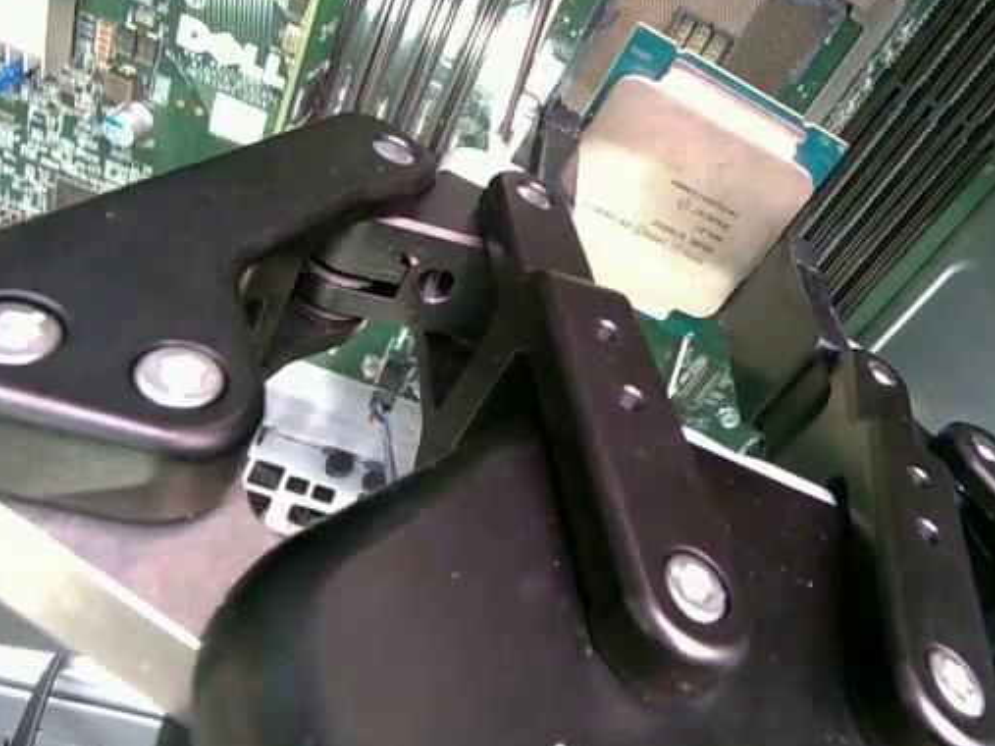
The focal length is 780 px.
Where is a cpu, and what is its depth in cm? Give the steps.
Pixel: (697, 201)
Edge pixels: (586, 128), (772, 245)
Size in the image = √((772 − 586)² + (245 − 128)²) = 220 px
Physical size ≈ 4.3 cm
Depth = focal length × physical size ÷ size in the image = 780 × 4.3 ÷ 220 = 15.2 cm
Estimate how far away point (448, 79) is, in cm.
18.9
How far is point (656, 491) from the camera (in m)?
0.070
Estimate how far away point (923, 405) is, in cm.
20.5
